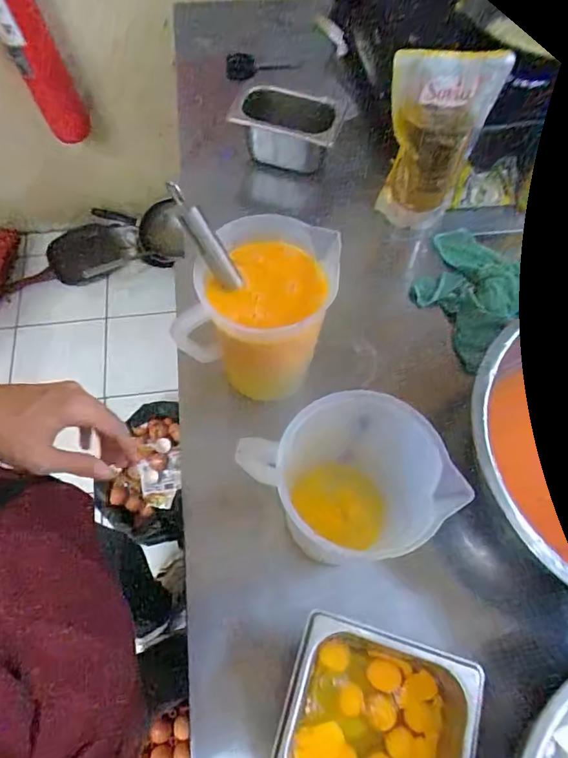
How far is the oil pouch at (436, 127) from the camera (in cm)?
69.4
